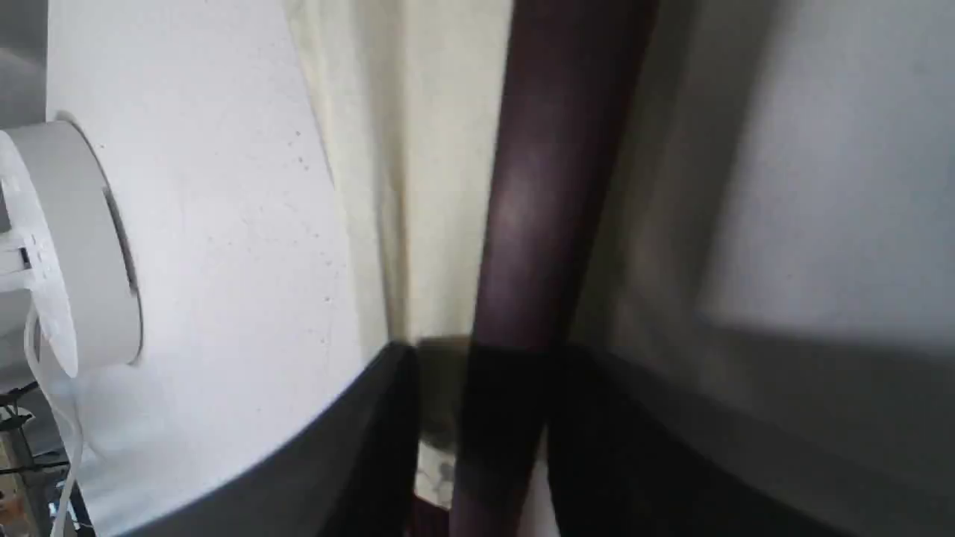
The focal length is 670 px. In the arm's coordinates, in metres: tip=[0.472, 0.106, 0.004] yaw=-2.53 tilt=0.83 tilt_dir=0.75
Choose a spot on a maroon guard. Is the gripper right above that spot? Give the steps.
Maroon guard: at (553, 186)
Where the gripper would land: (533, 367)
Gap right in the picture: about 0.018 m
Gap up in the picture: about 0.047 m
Picture right, in the arm's axes = (cos(yaw), sin(yaw)) = (cos(-2.53), sin(-2.53)) = (-0.819, -0.574)
Picture up, in the arm's axes = (-sin(yaw), cos(yaw)) = (0.574, -0.819)
Move = gap right * picture right + gap up * picture up = 0.018 * (-0.819, -0.574) + 0.047 * (0.574, -0.819) = (0.012, -0.049) m
Target = tip + move = (0.472, 0.106) + (0.012, -0.049) = (0.484, 0.057) m
Length of the move = sqrt(0.012^2 + (-0.049)^2) = 0.050 m
Lined up (within 0.02 m)? 0.050 >= 0.02, so no
